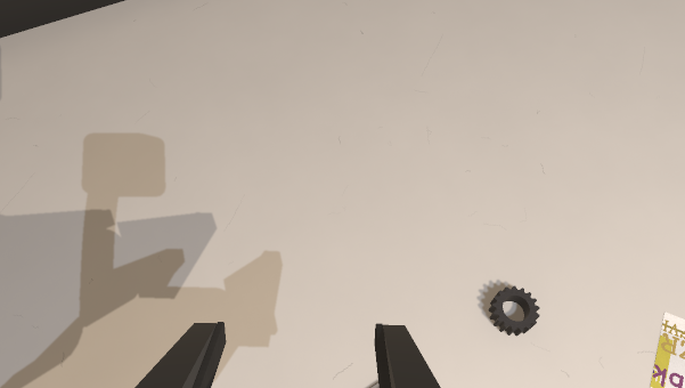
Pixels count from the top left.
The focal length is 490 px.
Prompt: Which one's nearer, the point at x=494, y=344 or the point at x=271, y=110?
Response: point at x=494, y=344

Prompt: Which one's nearer, the gear near x=520, y=300 or the point at x=192, y=26?
Response: gear near x=520, y=300

Prompt: Which one's nearer, the point at x=229, y=248 or the point at x=658, y=57?
Response: point at x=229, y=248

Prompt: Now find how far the point at x=494, y=344 is from the gear near x=520, y=300. Report lengths in millimetres. Digits only.
Response: 31

